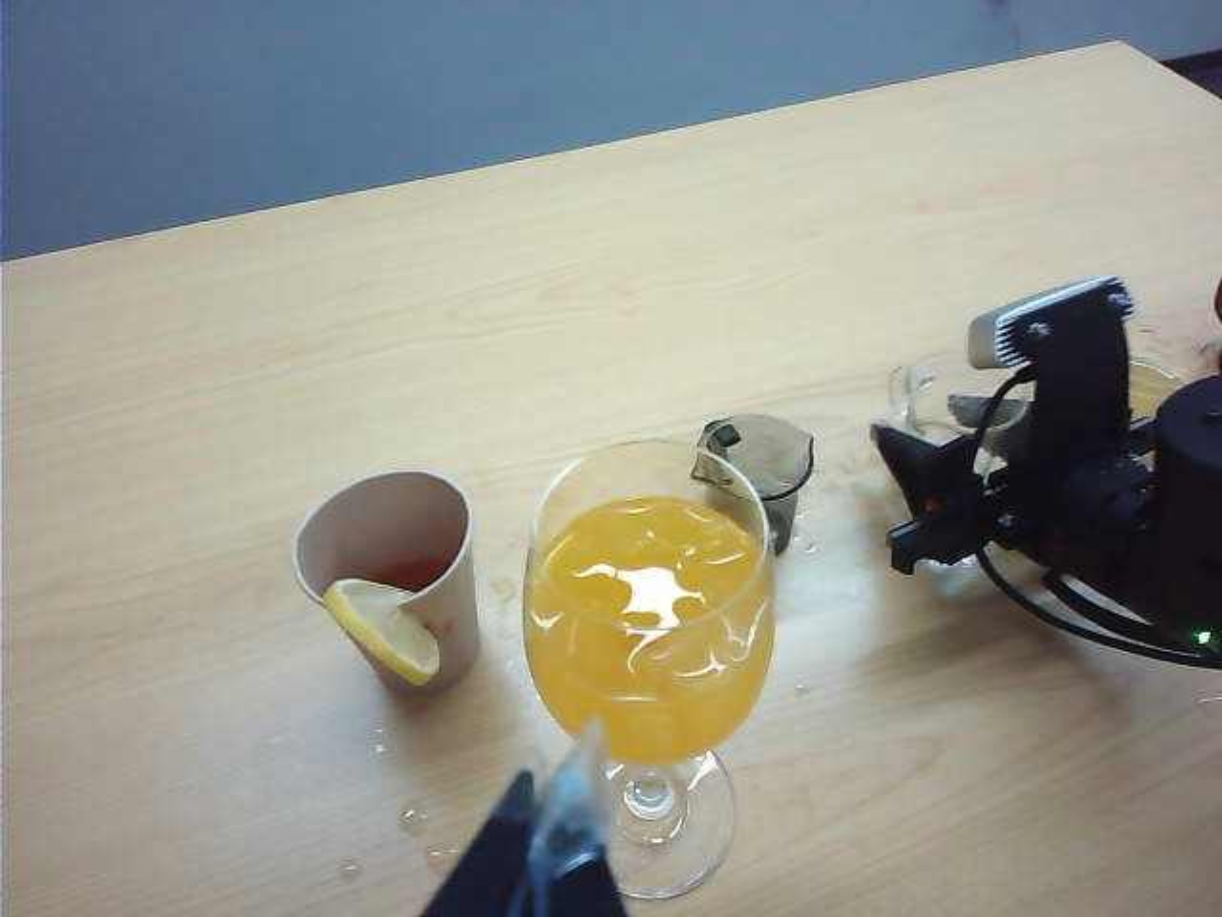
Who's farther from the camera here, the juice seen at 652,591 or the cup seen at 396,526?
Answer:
the cup
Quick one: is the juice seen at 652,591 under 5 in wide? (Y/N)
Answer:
Y
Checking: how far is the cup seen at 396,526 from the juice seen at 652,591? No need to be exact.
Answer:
20 cm
